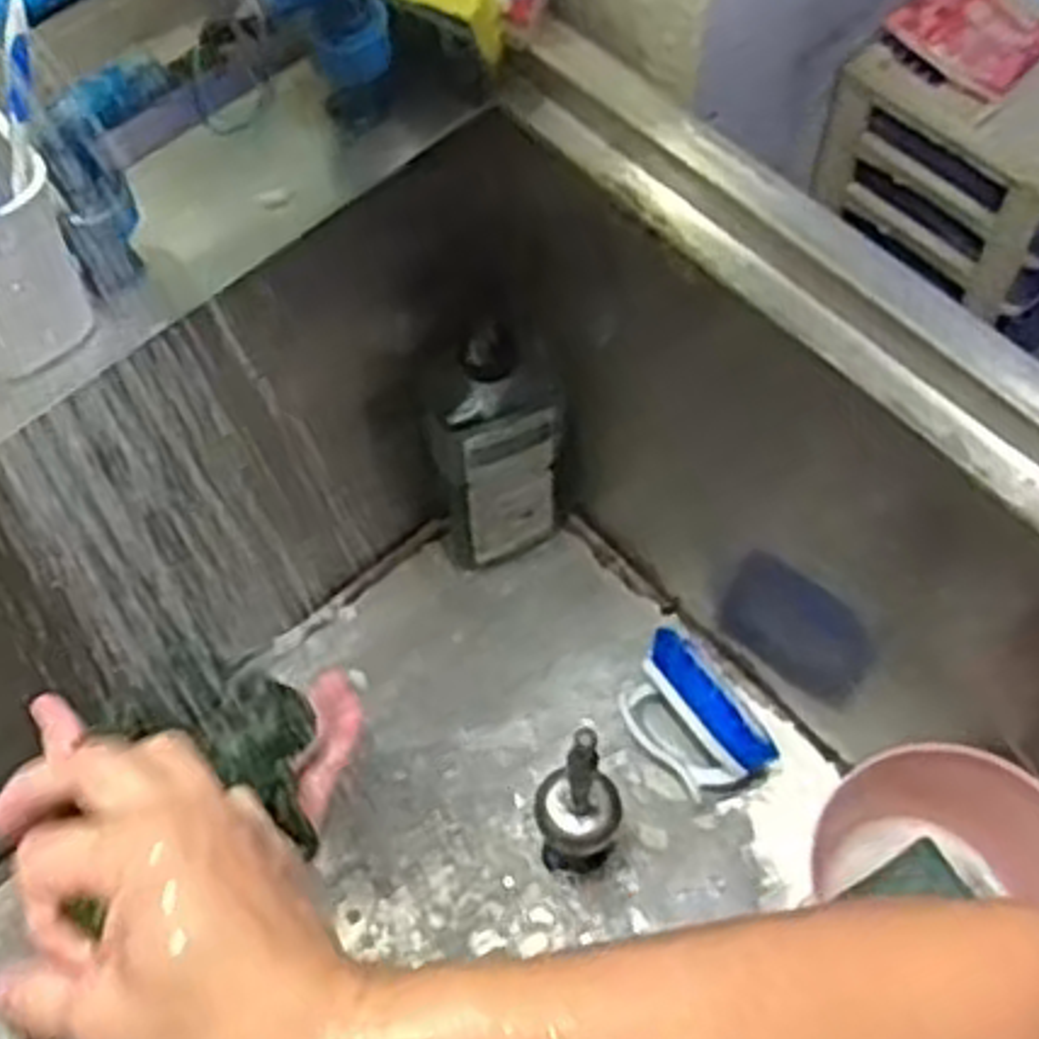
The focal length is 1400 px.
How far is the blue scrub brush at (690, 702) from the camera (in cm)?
97.0
